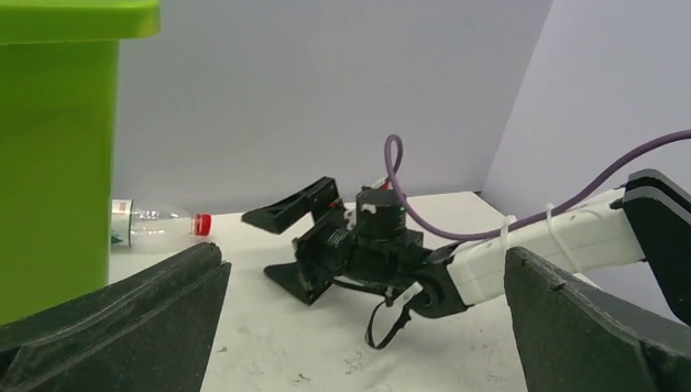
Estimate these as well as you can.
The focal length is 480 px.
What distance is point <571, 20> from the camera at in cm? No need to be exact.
~89 centimetres.
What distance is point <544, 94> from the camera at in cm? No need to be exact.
~96 centimetres.
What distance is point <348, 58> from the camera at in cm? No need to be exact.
~77 centimetres.
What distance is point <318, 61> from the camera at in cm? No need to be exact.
~75 centimetres.
